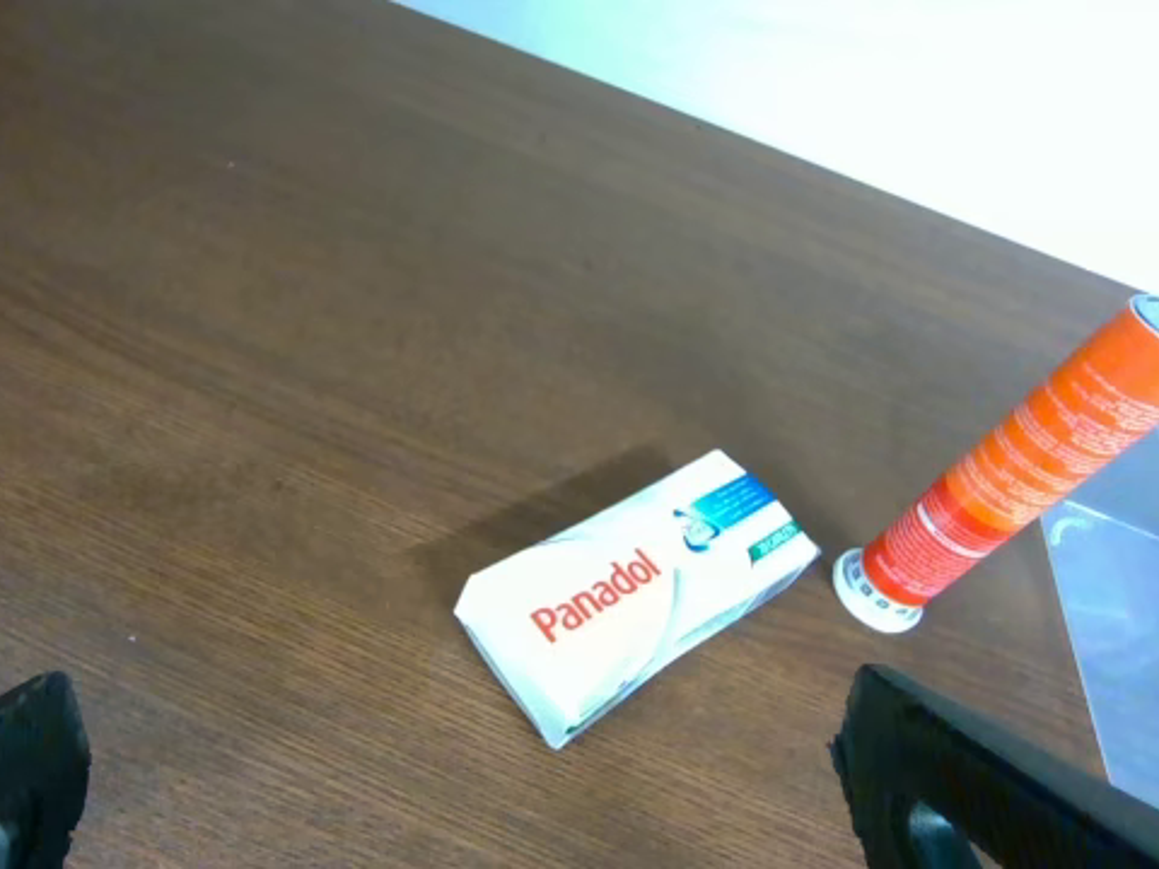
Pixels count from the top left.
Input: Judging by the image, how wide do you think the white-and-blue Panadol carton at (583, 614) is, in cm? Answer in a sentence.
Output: To grasp the white-and-blue Panadol carton at (583, 614), the gripper must open about 4.9 cm.
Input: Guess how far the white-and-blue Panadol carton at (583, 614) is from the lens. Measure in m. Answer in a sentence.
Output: From the lens, the white-and-blue Panadol carton at (583, 614) is about 0.230 m away.
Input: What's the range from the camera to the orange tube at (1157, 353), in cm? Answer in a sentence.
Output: The depth of the orange tube at (1157, 353) is 19.7 cm.
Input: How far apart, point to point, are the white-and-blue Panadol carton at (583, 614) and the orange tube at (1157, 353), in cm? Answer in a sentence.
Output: Measured in 3D, the distance from the white-and-blue Panadol carton at (583, 614) to the orange tube at (1157, 353) is 16.3 cm.
